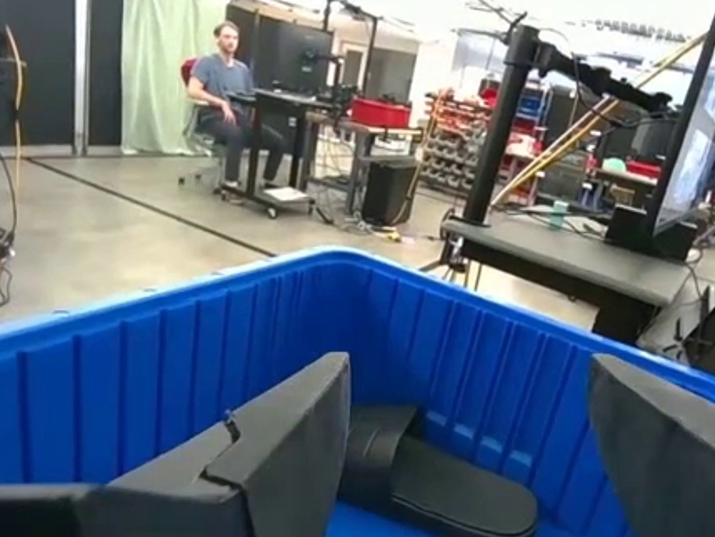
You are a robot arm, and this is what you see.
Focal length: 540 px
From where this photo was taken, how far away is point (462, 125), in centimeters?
457.9 centimeters or so.

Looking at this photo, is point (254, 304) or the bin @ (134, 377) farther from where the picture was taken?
Point (254, 304) is farther.

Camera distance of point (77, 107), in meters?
4.271 meters from the camera.

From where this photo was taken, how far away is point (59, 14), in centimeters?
It's 401.4 centimeters away.

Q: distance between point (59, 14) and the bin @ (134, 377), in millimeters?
My estimate is 4478 millimeters.

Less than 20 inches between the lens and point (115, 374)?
yes

